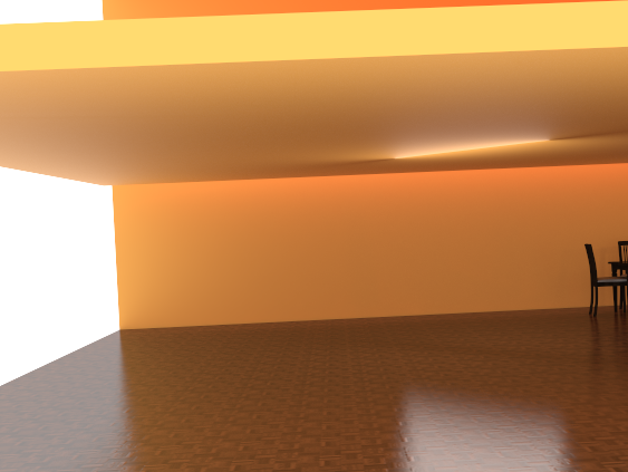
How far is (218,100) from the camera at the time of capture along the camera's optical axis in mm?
4636

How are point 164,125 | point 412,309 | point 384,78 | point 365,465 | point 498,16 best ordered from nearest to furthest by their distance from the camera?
point 498,16 < point 384,78 < point 365,465 < point 164,125 < point 412,309

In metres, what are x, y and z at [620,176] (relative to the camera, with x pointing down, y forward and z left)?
(-0.72, 11.92, -3.75)

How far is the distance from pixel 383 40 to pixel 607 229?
9005 mm

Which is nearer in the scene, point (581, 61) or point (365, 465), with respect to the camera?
point (581, 61)

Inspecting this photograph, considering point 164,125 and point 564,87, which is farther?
point 164,125

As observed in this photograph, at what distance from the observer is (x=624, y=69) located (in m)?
4.13

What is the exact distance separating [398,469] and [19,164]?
471 centimetres

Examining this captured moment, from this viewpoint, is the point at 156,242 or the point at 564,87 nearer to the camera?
the point at 564,87

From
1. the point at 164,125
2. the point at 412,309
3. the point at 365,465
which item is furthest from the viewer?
the point at 412,309

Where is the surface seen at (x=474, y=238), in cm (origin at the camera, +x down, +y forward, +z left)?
(3, 1197, -196)

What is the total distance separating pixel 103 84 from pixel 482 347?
5.36 m

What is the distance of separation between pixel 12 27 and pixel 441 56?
154 cm

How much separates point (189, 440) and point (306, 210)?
22.4 feet

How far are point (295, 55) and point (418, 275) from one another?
8.57 metres

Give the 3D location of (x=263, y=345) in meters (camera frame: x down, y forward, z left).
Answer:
(1.06, 9.62, 0.48)

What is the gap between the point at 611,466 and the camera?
4249 mm

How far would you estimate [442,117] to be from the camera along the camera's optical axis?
5735mm

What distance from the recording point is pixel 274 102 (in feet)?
15.6

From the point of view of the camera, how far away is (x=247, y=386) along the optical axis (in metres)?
7.09

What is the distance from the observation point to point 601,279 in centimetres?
1074

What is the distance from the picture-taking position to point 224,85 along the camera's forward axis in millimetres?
4156

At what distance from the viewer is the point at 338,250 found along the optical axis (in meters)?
12.0
